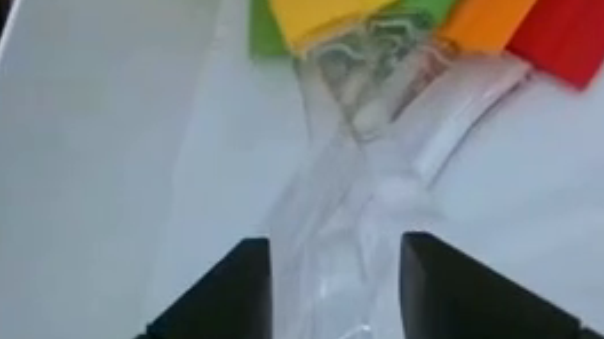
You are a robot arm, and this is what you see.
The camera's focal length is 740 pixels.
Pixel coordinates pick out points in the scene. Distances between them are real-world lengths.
| point (x=287, y=262) to point (x=481, y=113) straight line | 2.5 inches |
| direct distance point (x=191, y=216)–point (x=591, y=223) | 4.0 inches |
| point (x=250, y=269) distance to camera | 3.6 inches |
| point (x=481, y=113) z-depth | 7.6 inches |
| estimated 3D distance, point (x=387, y=58) to point (x=250, y=269) | 4.4 inches |
| point (x=252, y=188) camera range | 7.8 inches |
| point (x=191, y=216) z distance from camera | 7.9 inches |
| point (x=591, y=223) depth value | 7.2 inches |
